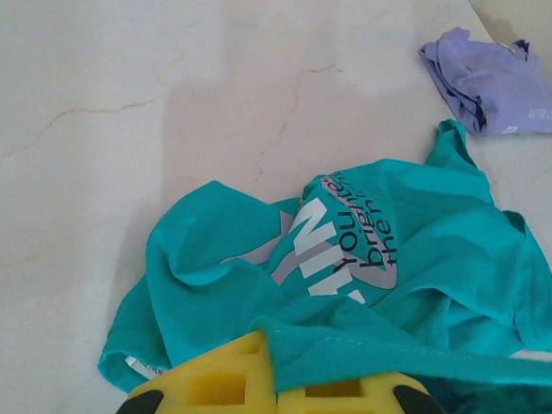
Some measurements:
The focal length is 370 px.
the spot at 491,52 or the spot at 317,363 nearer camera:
The spot at 317,363
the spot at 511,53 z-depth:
543 millimetres
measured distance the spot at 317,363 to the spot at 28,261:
217 millimetres
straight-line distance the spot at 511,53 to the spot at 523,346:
421 millimetres
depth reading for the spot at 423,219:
331 millimetres
